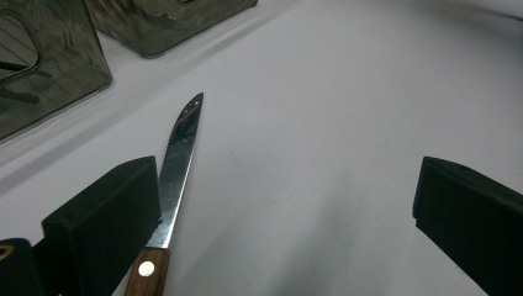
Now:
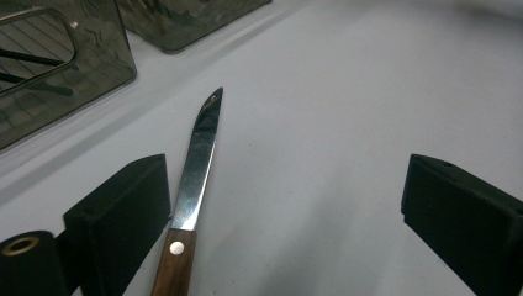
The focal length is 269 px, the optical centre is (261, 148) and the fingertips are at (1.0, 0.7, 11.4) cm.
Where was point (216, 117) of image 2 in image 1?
[195, 124]
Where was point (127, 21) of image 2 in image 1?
[103, 25]
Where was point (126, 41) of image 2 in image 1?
[98, 44]
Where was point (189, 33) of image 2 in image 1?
[169, 37]
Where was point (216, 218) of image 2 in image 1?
[192, 234]
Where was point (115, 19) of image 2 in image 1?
[85, 21]
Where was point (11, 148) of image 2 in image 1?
out of view
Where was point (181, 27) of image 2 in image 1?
[161, 31]
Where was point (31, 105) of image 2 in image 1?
out of view
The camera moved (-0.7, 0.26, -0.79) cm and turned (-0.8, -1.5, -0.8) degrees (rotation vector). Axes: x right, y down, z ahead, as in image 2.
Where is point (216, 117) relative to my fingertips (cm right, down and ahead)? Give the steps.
Match in image 1: (195, 124)
Lens distortion: small
Corrected for the turn = (195, 124) rotated by (0.8, 1.5, 0.8) degrees = (203, 119)
Shift in x = 203 - 216 = -13 px
Pixels from centre = 203 - 261 = -58 px
Depth = (focal length * move right - pixels from centre * move ahead) / shift = (269 * (-0.7) - (-58) * (-0.79)) / (-13) = (-188.3 - 45.82) / (-13) = -234.12 / (-13) = 18.0 cm
Right of the camera = (x - centre x) * depth / focal length = (216 - 261) * 18.0 / 269 = -3.0 cm
Down from the camera = (y - centre y) * depth / focal length = (117 - 148) * 18.0 / 269 = -2.1 cm
Offset = (right, down, depth) - fingertips = (-3.0, -2.1, 18.0) - (1.0, 0.7, 11.4) = (-4.0, -2.8, 6.6) cm
If I closed now, would that point be between the fingertips? no
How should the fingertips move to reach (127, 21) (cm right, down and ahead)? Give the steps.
Match in image 1: (103, 25)
Lens distortion: small
Corrected for the turn = (103, 25) rotated by (0.8, 1.5, 0.8) degrees = (113, 20)
Shift in x = 113 - 127 = -14 px
Pixels from centre = 113 - 261 = -148 px
Depth = (focal length * move right - pixels from centre * move ahead) / shift = (269 * (-0.7) - (-148) * (-0.79)) / (-14) = (-188.3 - 116.92) / (-14) = -305.22 / (-14) = 21.8 cm
Right of the camera: about -11.0 cm
Down from the camera: about -10.4 cm
Offset = (right, down, depth) - fingertips = (-11.0, -10.4, 21.8) - (1.0, 0.7, 11.4) = (-12.0, -11.1, 10.4) cm
If I closed now, would that point be between the fingertips? no
